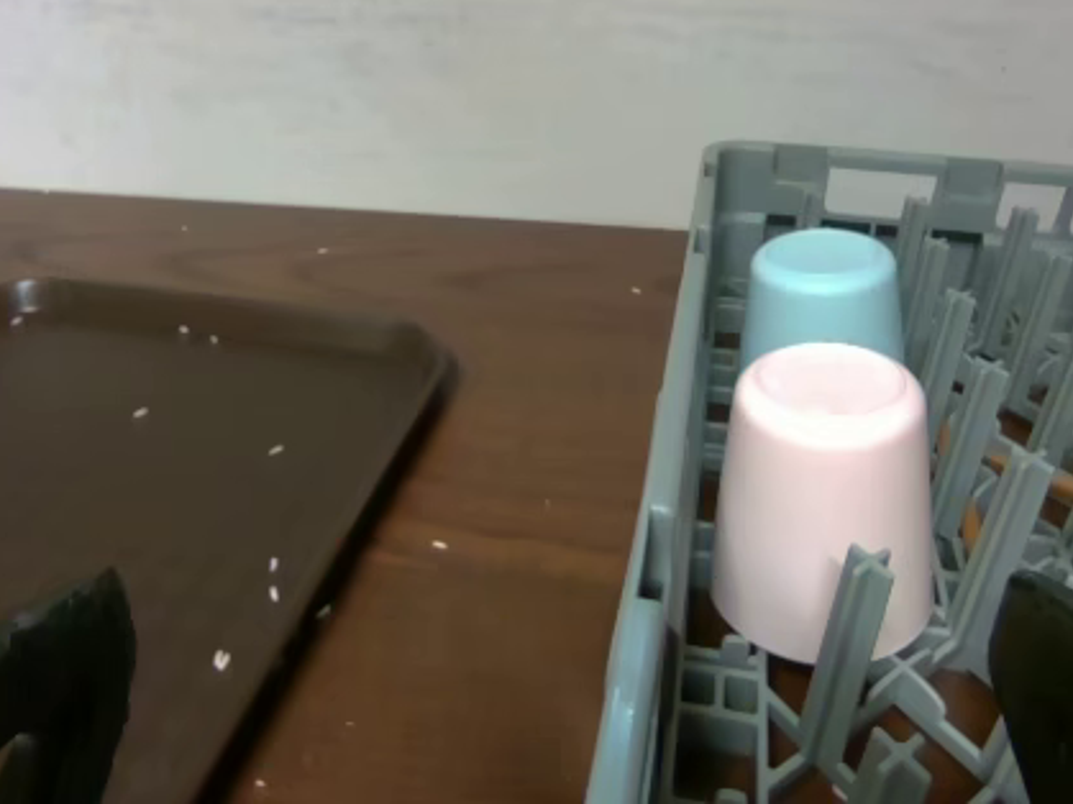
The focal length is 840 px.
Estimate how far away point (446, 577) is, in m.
0.322
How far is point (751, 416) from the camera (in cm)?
25.0
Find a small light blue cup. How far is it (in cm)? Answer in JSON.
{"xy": [823, 295], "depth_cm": 30.6}
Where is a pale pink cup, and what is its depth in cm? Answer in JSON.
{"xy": [823, 492], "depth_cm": 23.6}
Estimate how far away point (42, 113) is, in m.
0.632
